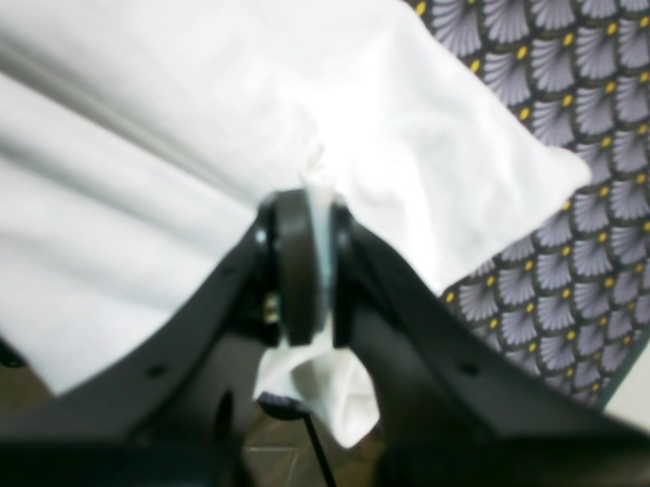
Prompt: From the camera, how far is pixel (64, 419) (m)? Roughly is fine. Tell me briefly.
Response: In this image, the depth of pixel (64, 419) is roughly 0.05m.

Prompt: Work out how far pixel (166, 61) is from the camera's viewpoint. Report lengths in m. Roughly is fine. Tell me briefly.
Response: The camera's distance to pixel (166, 61) comes out to 0.14m.

Prompt: So how far away from us is pixel (592, 323) in this picture (m)? Roughly is fine. Tell me briefly.
Response: Pixel (592, 323) has a depth from the camera of 0.24m.

Prompt: Camera-to-pixel (553, 365) range (m)? Roughly is fine. Tell me briefly.
Response: Measured from the camera, pixel (553, 365) is 0.24m away.

Prompt: whats closer to the camera pixel (550, 322) or pixel (119, 38)
Use a full sentence.
Response: Of pixel (550, 322) and pixel (119, 38), the lower depth value goes to pixel (119, 38).

